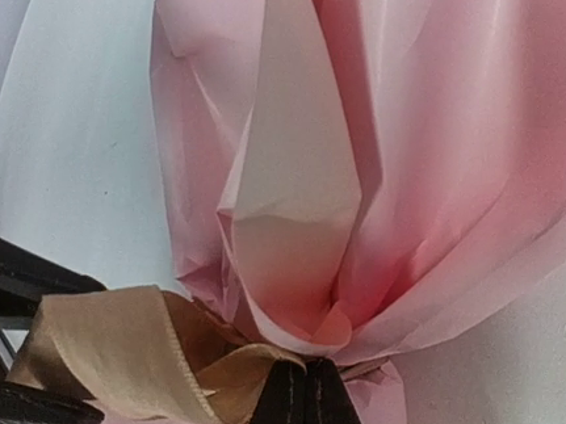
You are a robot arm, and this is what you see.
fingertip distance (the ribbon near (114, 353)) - 4.4 centimeters
